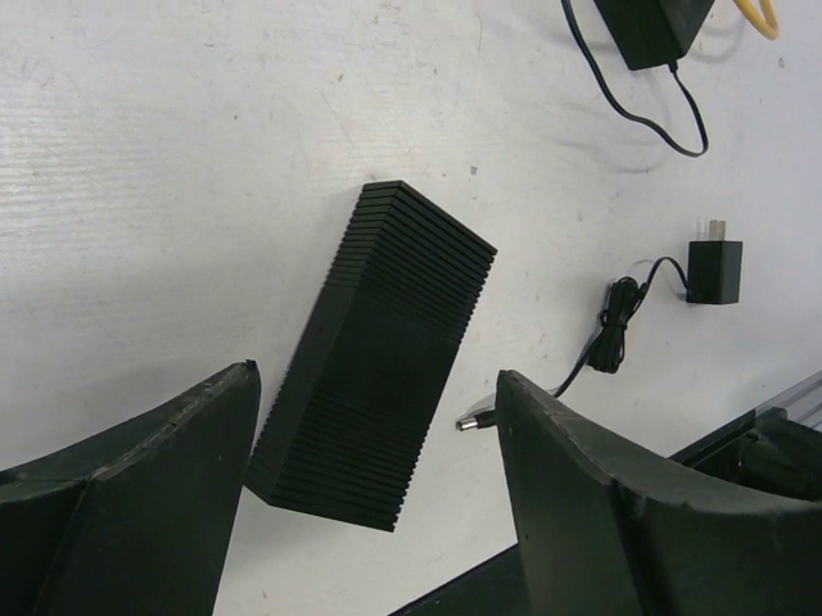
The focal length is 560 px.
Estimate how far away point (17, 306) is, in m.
0.179
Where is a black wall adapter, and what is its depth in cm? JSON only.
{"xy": [651, 25], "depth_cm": 32.3}
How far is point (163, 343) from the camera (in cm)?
20.7
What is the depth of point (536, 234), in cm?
32.2
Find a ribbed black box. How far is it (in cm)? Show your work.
Position in the image: (364, 381)
Edges: (314, 513), (430, 202)
Apparent size = √((430 − 314)² + (513 − 202)²) = 332 px
Real size ≈ 13.7 cm
Depth = focal length × real size / apparent size = 560 × 13.7 / 332 = 23.1 cm
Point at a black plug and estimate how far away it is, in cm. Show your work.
Position in the image: (716, 253)
Edges: (689, 263), (741, 263)
Apparent size = 741 − 689 = 52 px
Real size ≈ 4.0 cm
Depth = focal length × real size / apparent size = 560 × 4.0 / 52 = 43.1 cm
